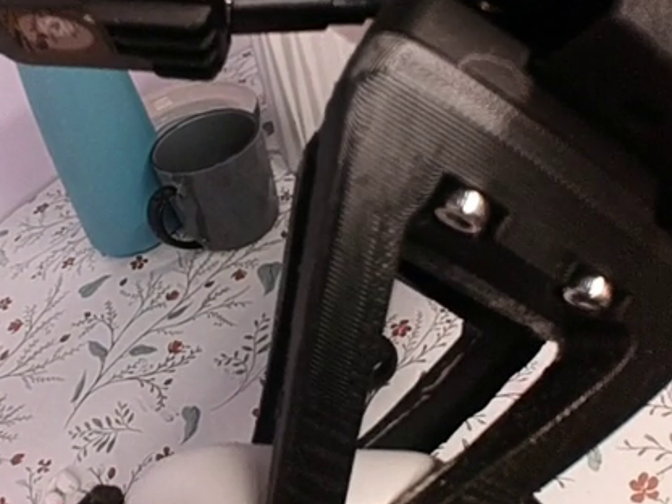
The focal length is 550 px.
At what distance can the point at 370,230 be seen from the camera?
0.06 meters

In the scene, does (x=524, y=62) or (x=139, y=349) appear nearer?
(x=524, y=62)

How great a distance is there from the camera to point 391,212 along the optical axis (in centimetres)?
6.3

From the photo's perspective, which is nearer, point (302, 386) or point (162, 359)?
point (302, 386)

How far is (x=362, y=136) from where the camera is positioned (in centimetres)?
6.1

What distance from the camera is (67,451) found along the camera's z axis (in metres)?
0.33

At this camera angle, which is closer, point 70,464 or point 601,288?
point 601,288

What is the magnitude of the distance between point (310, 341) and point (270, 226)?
0.39 meters

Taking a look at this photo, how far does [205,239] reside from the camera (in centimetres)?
43.2

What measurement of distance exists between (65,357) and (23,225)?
22.6 centimetres

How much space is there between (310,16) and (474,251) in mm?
52

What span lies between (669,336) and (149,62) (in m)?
0.10

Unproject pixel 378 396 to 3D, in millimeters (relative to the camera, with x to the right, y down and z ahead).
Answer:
(26, 87, 326)

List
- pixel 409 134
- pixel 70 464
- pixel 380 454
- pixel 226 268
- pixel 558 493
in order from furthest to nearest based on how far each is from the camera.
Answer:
pixel 226 268 → pixel 70 464 → pixel 558 493 → pixel 380 454 → pixel 409 134

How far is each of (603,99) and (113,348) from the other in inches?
15.58

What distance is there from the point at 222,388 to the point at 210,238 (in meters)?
0.13

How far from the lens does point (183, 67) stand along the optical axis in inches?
3.68

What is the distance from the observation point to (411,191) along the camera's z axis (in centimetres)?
6.2

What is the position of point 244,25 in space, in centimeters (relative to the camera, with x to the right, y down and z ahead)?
(-1.6, -3.9, 8.9)

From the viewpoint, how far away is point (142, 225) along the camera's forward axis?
1.445 feet

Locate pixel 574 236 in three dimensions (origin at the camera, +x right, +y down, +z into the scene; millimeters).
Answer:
(29, -2, 64)

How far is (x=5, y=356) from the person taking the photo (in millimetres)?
397

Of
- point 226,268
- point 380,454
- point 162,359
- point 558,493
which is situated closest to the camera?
point 380,454
